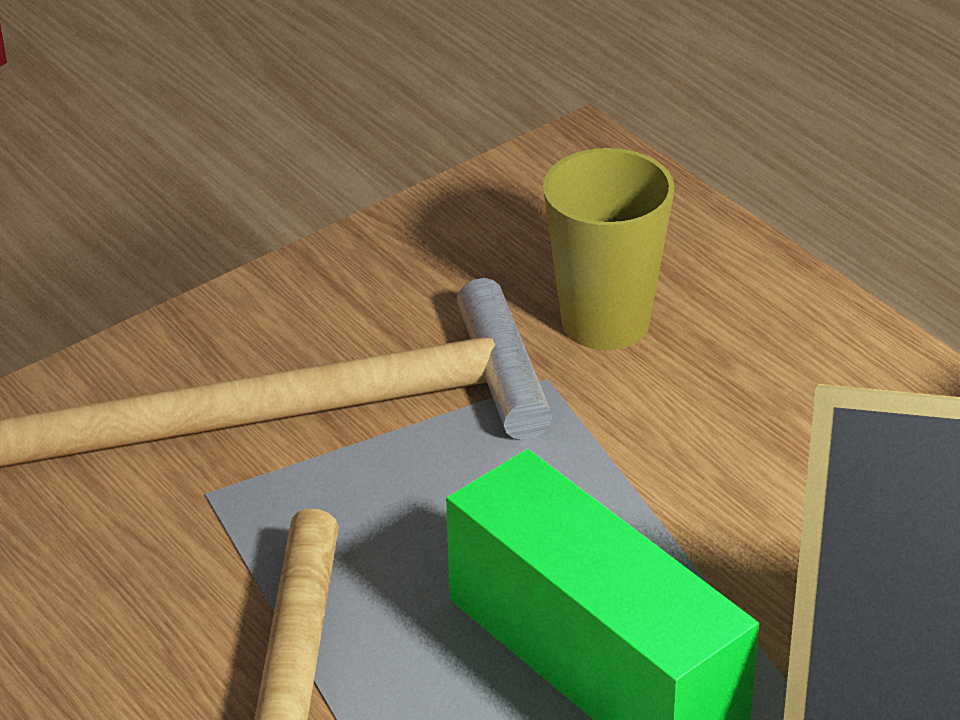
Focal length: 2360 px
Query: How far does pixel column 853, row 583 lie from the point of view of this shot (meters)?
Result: Around 1.05 metres.
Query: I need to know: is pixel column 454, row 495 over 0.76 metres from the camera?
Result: Yes.
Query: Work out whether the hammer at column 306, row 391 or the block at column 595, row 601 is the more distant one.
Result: Probably the hammer.
